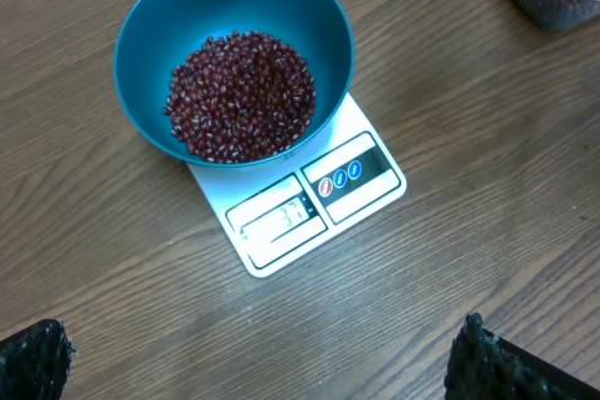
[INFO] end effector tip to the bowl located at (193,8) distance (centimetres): 30
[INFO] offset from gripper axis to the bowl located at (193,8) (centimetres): 6 left, 7 up
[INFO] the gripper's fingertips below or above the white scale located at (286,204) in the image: below
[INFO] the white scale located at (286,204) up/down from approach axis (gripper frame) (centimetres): 8 down
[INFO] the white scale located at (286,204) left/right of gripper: right
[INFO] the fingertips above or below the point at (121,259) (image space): below
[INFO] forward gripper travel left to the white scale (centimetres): 23
